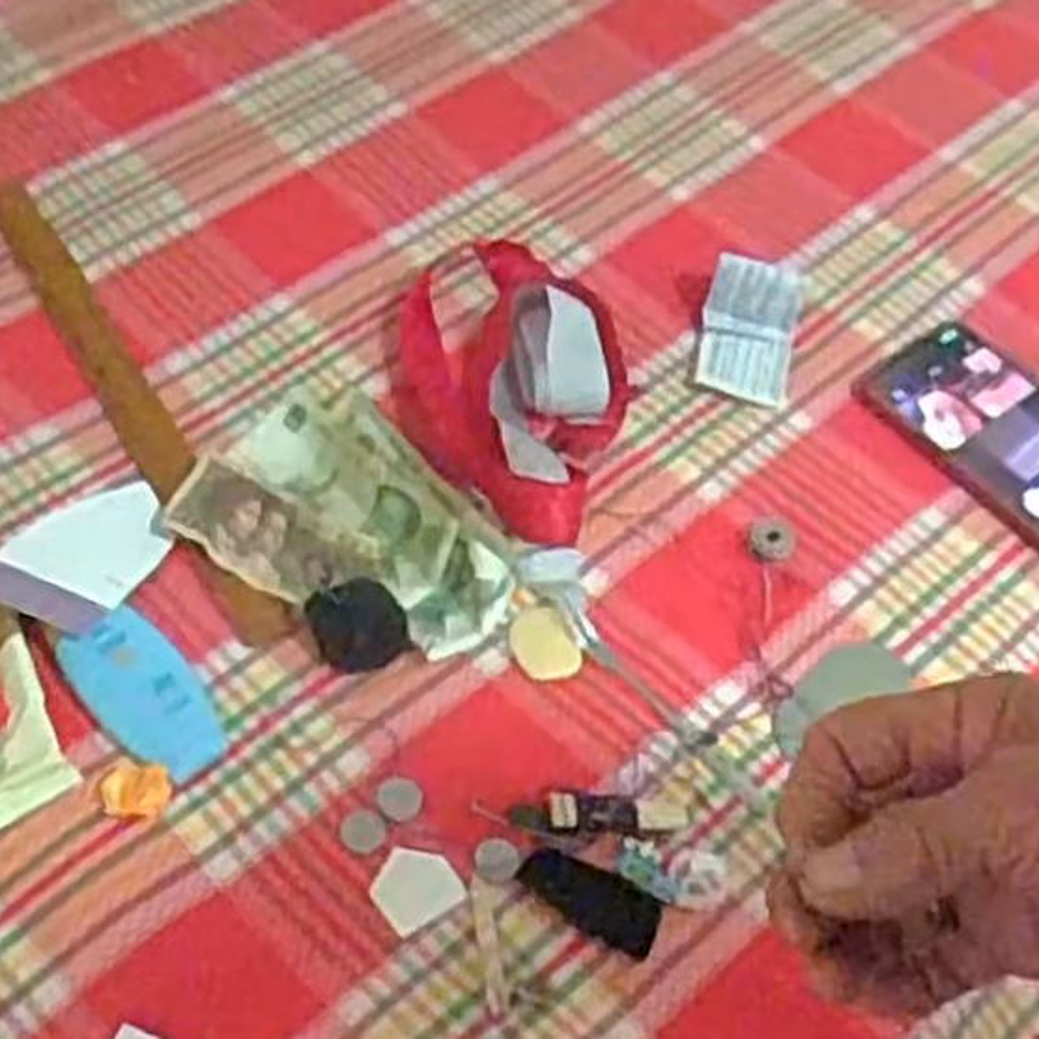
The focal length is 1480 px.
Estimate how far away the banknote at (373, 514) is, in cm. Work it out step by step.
Edge pixels: (273, 407), (499, 629)
True span ≈ 14.5 cm
Span in pixels = √((499 − 273)² + (629 − 407)²) = 317 px
Depth = focal length × true span / span in pixels = 1480 × 14.5 / 317 = 67.7 cm
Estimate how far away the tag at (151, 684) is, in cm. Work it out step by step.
Edge pixels: (61, 634), (185, 782)
True span ≈ 8.1 cm
Span in pixels = √((185 − 61)² + (782 − 634)²) = 193 px
Depth = focal length × true span / span in pixels = 1480 × 8.1 / 193 = 62.1 cm
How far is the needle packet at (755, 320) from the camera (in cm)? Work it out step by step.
Edge pixels: (760, 260), (735, 399)
True span ≈ 7.3 cm
Span in pixels = √((760 − 735)² + (399 − 260)²) = 141 px
Depth = focal length × true span / span in pixels = 1480 × 7.3 / 141 = 76.6 cm
